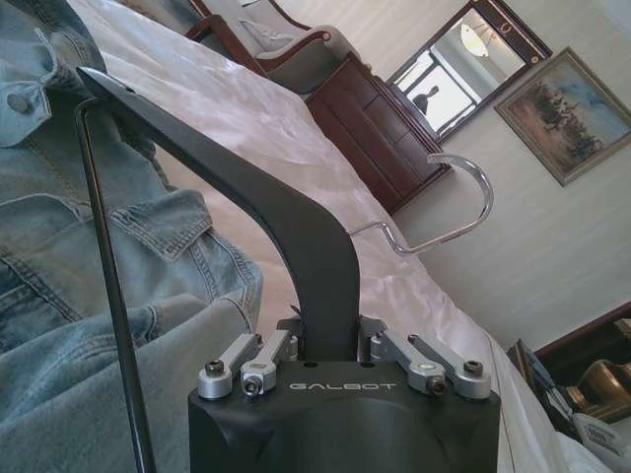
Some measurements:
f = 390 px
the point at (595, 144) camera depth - 280 centimeters
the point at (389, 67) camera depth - 328 centimeters
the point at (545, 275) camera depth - 305 centimeters
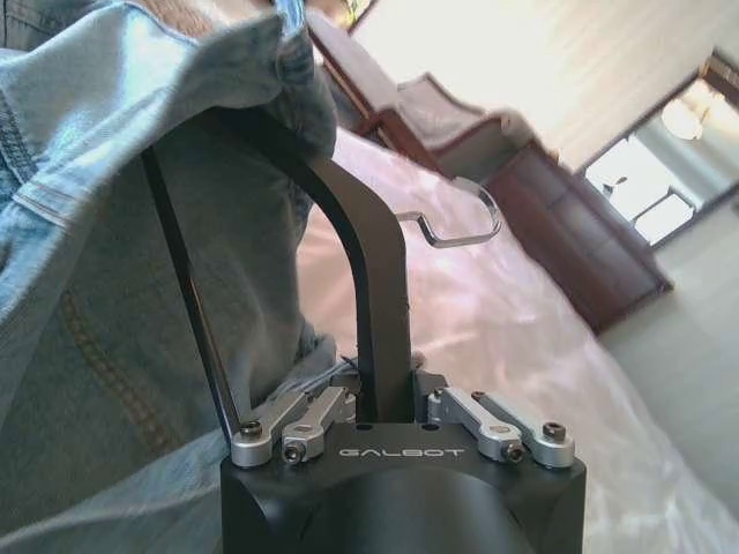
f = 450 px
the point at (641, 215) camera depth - 285 centimeters
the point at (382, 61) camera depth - 391 centimeters
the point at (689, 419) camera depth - 273 centimeters
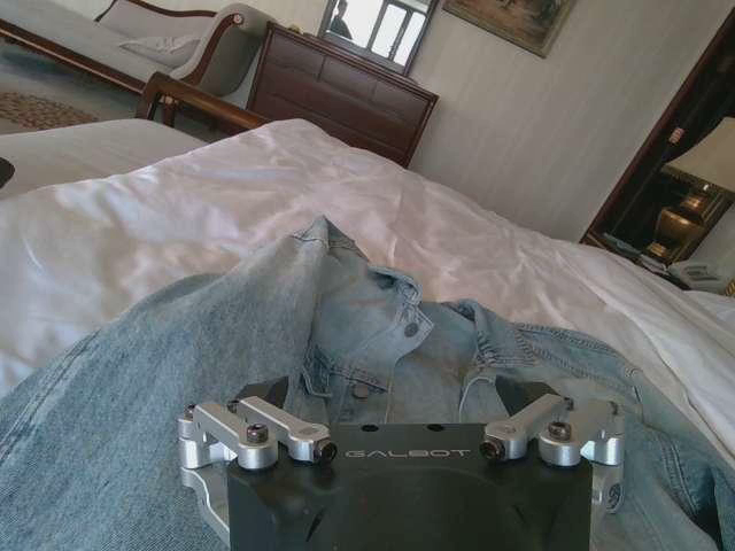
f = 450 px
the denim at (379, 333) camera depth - 50 centimeters
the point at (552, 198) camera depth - 361 centimeters
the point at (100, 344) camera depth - 28 centimeters
